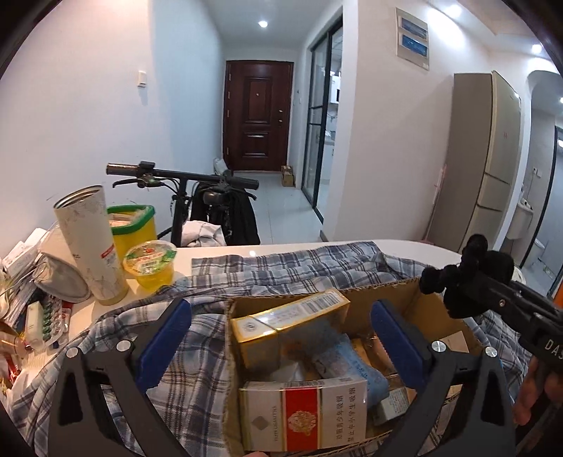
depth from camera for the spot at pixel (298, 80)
2.771 metres
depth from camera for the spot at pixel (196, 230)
0.818 metres
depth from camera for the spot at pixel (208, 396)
0.163 metres
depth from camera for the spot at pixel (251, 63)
2.846 metres
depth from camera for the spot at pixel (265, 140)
3.628 metres
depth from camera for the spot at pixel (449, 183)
1.330 metres
